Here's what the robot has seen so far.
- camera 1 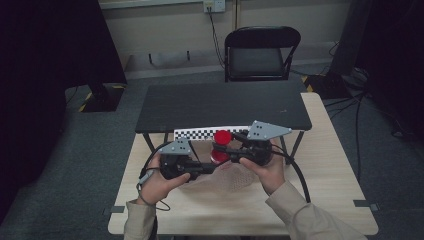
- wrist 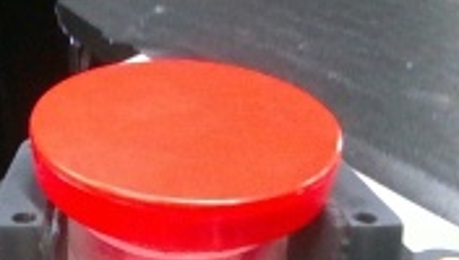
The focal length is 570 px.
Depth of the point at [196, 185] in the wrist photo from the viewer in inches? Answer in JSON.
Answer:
{"result_in": 2.6}
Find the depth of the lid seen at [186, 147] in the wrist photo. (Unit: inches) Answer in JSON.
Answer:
{"result_in": 2.9}
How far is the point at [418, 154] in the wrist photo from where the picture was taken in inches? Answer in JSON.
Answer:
{"result_in": 6.7}
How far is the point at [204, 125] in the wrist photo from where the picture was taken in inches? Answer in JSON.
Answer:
{"result_in": 3.2}
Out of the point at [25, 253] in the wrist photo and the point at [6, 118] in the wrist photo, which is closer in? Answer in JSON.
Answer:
{"result": "point at [25, 253] in the wrist photo"}
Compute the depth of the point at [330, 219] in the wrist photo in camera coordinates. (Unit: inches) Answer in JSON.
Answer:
{"result_in": 3.1}
